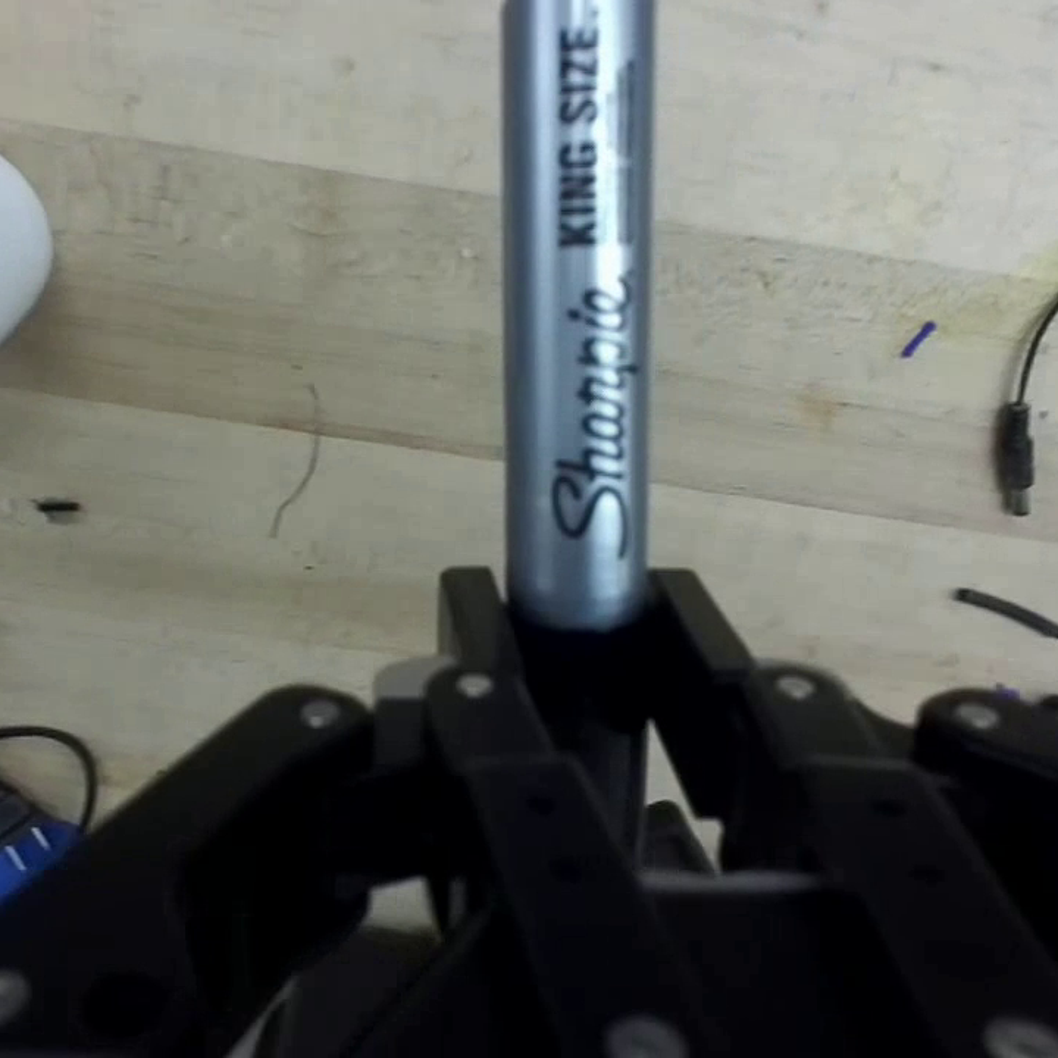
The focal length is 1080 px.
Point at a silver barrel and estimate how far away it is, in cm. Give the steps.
Position in the image: (591, 394)
Opposite edges: (504, 315), (648, 315)
Size in the image = 648 - 504 = 144 px
Real size ≈ 1.9 cm
Depth = focal length · real size / size in the image = 1080 · 1.9 / 144 = 14.2 cm
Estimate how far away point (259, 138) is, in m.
0.341
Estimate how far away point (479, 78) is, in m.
0.330
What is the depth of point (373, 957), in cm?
48.2
